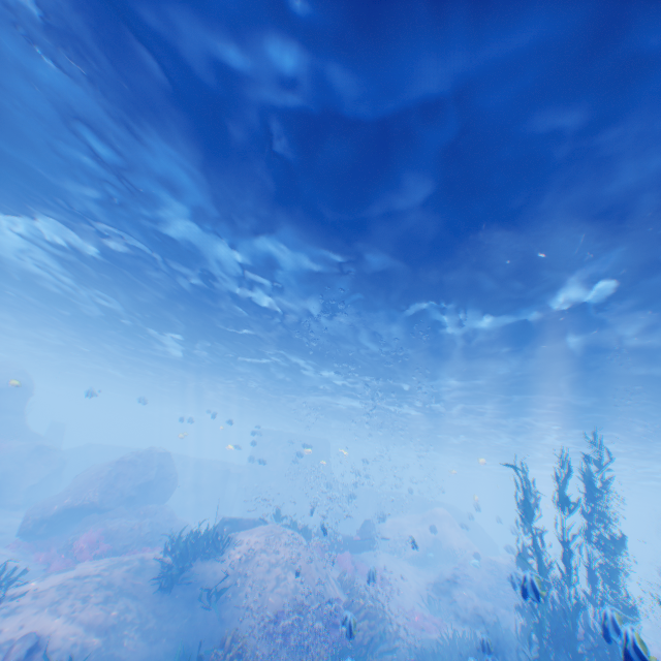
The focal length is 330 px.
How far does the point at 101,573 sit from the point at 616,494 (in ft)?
225

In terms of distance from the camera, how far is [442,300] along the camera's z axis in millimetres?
12258

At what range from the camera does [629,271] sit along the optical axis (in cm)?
926

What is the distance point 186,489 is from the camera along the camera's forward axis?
117ft

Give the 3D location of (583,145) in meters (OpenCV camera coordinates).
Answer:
(4.97, -3.65, 6.50)

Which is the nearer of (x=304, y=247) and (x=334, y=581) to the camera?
(x=304, y=247)

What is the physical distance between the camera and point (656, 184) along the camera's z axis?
693cm

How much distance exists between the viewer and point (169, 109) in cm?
745

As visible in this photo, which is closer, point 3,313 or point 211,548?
point 211,548

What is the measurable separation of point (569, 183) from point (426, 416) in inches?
966

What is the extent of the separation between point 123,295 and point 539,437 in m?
32.6

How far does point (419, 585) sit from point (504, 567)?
280 inches

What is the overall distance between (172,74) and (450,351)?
14491 millimetres

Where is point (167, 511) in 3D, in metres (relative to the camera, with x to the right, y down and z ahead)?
(-11.47, 12.79, 23.31)

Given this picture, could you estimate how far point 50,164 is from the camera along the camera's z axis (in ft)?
31.9

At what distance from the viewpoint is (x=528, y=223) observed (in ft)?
27.7

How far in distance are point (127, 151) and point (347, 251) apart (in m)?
6.61

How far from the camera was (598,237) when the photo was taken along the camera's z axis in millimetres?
8406

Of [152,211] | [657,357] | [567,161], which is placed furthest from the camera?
[657,357]

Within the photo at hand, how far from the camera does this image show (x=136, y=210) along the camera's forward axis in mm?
10852

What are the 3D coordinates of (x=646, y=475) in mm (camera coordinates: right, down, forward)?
(32817, 15093, 34375)

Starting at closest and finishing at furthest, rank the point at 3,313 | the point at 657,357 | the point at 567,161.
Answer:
the point at 567,161 < the point at 657,357 < the point at 3,313
